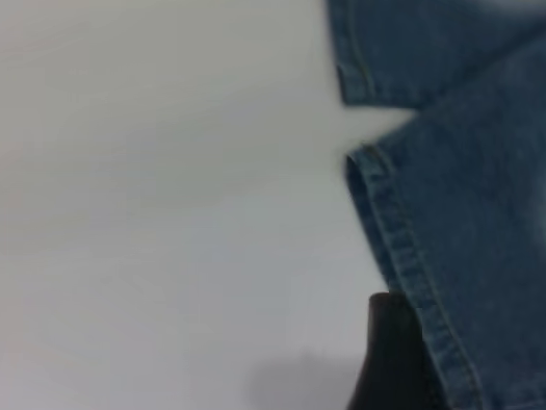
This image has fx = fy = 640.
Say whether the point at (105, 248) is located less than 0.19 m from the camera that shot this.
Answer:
No.
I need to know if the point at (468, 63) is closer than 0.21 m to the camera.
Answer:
No.
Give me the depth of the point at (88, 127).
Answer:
0.456 m.
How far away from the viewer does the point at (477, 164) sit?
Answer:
0.419 m.
